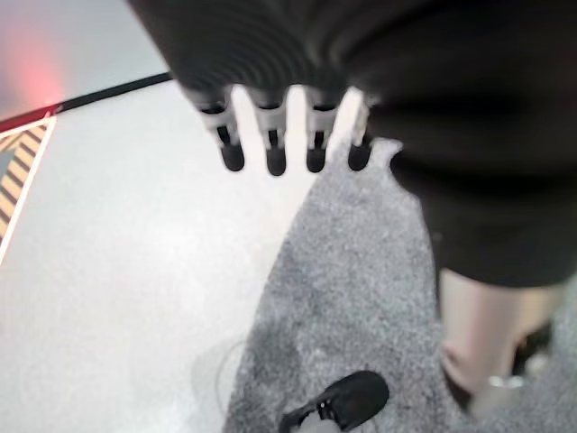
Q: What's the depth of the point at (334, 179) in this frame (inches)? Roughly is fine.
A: About 28 inches.
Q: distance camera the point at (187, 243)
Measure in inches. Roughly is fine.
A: 26 inches, roughly.
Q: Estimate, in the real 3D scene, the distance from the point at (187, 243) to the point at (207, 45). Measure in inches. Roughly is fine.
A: 25 inches or so.
